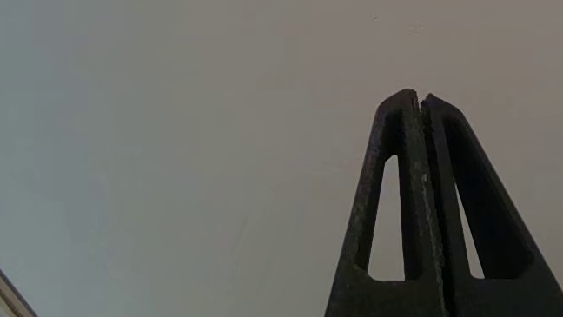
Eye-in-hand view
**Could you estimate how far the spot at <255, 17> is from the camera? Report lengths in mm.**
around 483 mm

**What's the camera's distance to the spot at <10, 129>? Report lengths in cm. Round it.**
around 63 cm

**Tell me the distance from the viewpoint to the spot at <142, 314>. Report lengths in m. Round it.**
around 0.86 m

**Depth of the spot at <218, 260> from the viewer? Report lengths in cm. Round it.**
around 74 cm

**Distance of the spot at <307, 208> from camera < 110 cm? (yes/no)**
yes

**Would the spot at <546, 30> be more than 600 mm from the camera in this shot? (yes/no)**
no

